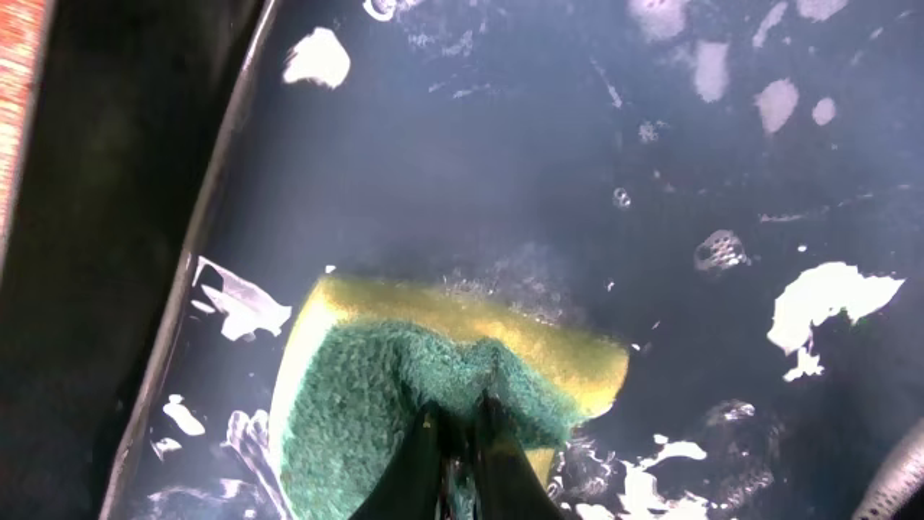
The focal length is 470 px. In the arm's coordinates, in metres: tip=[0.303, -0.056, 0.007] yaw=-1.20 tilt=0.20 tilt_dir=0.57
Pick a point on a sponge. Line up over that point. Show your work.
Sponge: pixel (396, 345)
Spot straight below the gripper: (462, 383)
Gap right in the image ≈ -0.013 m
Gap up in the image ≈ 0.017 m
Image right, in the arm's axes = (cos(yaw), sin(yaw)) = (cos(-1.20), sin(-1.20)) = (0.362, -0.932)
Image up, in the arm's axes = (-sin(yaw), cos(yaw)) = (0.932, 0.362)
Move = gap right × image right + gap up × image up = -0.013 × (0.362, -0.932) + 0.017 × (0.932, 0.362) = (0.011, 0.018) m
New position = tip + move = (0.303, -0.056) + (0.011, 0.018) = (0.314, -0.038) m
Distance to move = √(0.011² + 0.018²) = 0.021 m
Lined up already (within 0.02 m)? 0.021 ≥ 0.02, so no
